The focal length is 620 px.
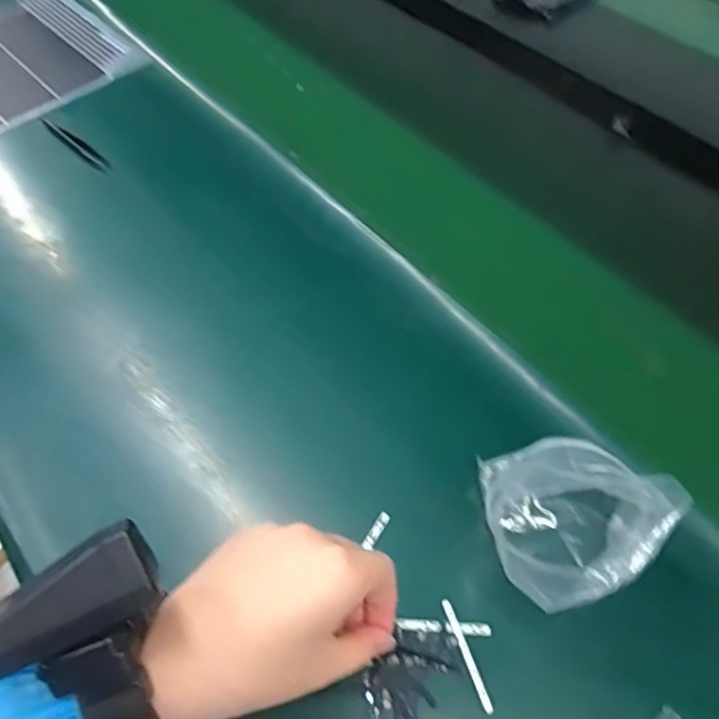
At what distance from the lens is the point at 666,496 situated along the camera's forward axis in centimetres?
32.0

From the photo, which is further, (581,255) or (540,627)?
(581,255)

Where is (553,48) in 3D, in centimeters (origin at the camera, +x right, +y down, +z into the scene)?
(23.8, -38.1, 80.1)

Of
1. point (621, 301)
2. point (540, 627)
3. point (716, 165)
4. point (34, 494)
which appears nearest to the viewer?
point (540, 627)

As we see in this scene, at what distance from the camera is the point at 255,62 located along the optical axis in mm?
997

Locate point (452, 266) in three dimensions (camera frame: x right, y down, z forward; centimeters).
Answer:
(12.0, -11.9, 82.2)

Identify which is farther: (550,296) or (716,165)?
(550,296)

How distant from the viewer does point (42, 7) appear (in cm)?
78.9

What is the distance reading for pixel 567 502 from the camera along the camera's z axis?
1.249 feet

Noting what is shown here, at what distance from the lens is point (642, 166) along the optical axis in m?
0.662

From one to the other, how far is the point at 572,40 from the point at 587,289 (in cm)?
31.0

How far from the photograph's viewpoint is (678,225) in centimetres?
66.9

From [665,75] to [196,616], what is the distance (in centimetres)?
79.8

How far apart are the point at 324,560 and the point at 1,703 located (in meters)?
0.140

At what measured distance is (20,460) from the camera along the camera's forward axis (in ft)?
1.416

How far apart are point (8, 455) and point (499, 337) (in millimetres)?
578

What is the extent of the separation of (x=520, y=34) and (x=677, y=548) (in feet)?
2.223

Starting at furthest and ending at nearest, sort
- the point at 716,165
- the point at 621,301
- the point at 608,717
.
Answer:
the point at 621,301, the point at 716,165, the point at 608,717

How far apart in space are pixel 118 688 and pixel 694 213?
26.34 inches

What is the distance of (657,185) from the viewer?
663mm

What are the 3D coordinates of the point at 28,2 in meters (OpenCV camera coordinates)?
(-0.421, -0.450, 0.792)

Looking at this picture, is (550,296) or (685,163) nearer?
(685,163)

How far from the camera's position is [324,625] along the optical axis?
0.264m
